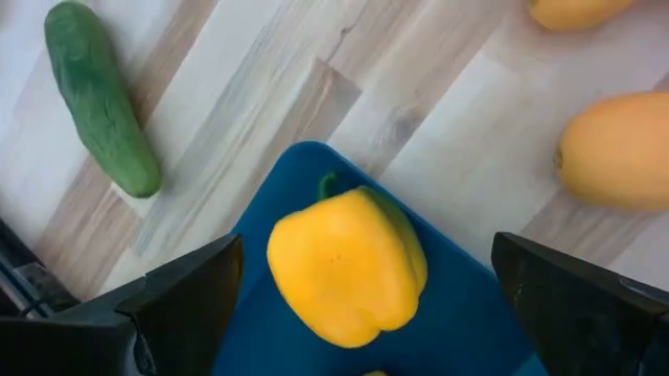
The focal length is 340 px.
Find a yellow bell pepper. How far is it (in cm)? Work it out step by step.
Location: (350, 262)
Endpoints: (299, 211), (407, 323)
Apparent span = sqrt((407 - 299)**2 + (323 - 211)**2) = 156 px
Actual span ~ 7.6 cm
Depth = focal length * actual span / apparent span = 340 * 7.6 / 156 = 16.6 cm
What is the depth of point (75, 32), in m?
0.249
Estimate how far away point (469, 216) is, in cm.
21.2
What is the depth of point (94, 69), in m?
0.247
